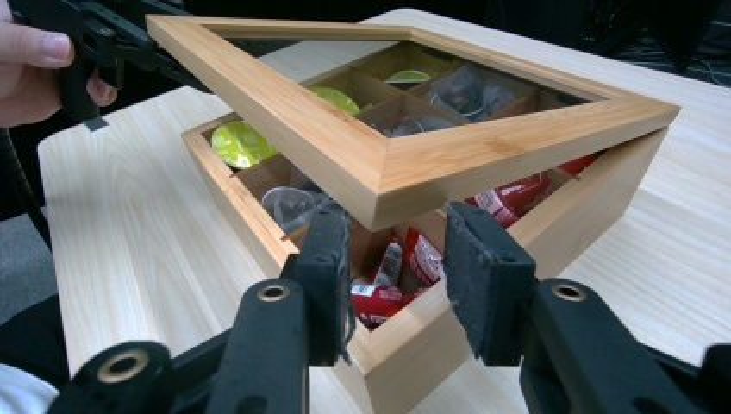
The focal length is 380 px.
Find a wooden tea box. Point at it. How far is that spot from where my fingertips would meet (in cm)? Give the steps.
Where the fingertips would meet: at (394, 228), depth ≈ 11.2 cm
Wooden tea box: at (557, 116), depth ≈ 16.8 cm
Forward = object depth - fingertip depth = 16.8 - 11.2 = 5.6 cm
Right of the fingertips ≈ 7.8 cm
Down from the fingertips ≈ -4.7 cm
Straight-line distance = sqrt(forward^2 + right^2 + down^2) = sqrt(5.6^2 + 7.8^2 + (-4.7)^2) = 10.7 cm
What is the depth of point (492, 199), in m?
0.194
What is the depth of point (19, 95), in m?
0.270
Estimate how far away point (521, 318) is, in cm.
7.0
